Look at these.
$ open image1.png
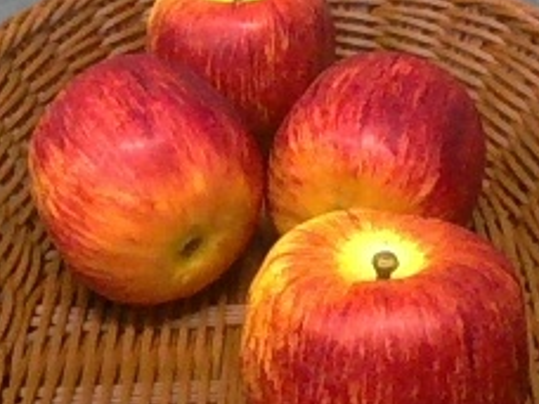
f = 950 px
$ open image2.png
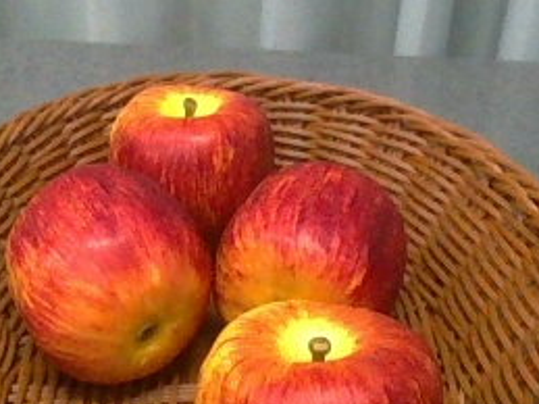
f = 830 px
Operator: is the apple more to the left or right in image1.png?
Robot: left
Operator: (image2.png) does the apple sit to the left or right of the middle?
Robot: left
